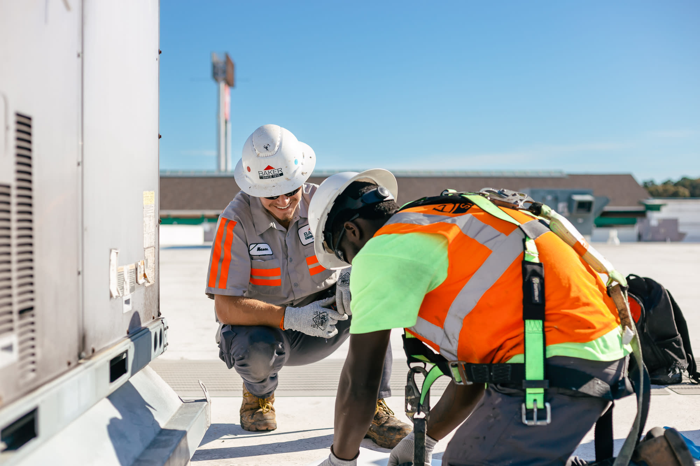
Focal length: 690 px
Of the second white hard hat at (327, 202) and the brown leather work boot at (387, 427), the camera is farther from the brown leather work boot.
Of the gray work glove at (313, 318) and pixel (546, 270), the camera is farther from the gray work glove at (313, 318).
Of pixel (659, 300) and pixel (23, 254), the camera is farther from pixel (659, 300).
